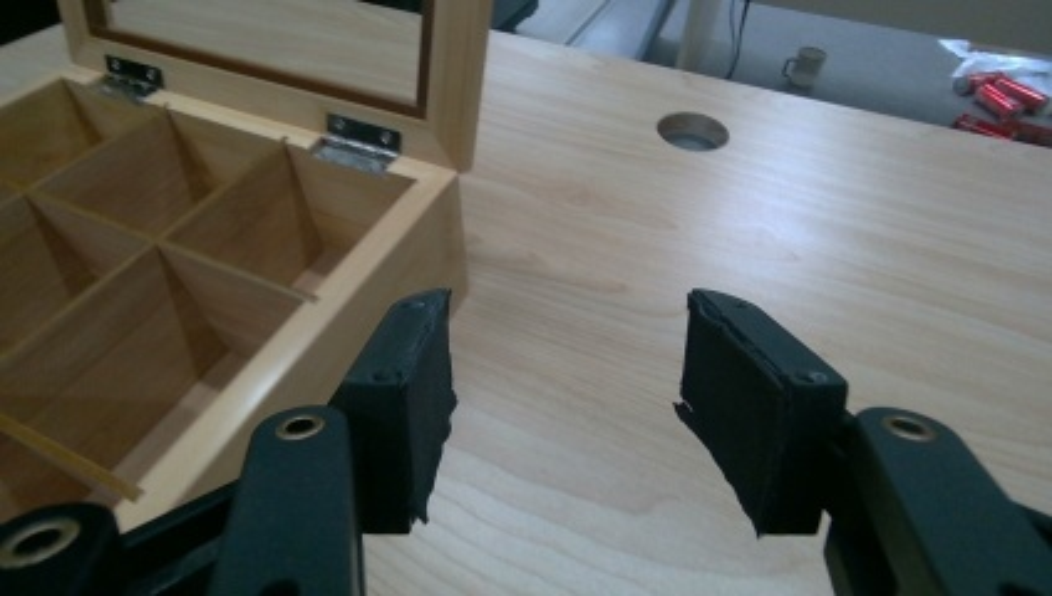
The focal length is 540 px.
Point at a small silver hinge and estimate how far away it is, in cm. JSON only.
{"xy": [361, 145], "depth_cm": 23.0}
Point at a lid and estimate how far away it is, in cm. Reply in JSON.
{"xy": [264, 78], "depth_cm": 23.9}
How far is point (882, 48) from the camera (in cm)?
195.4
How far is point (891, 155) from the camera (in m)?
0.36
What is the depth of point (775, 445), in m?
0.07
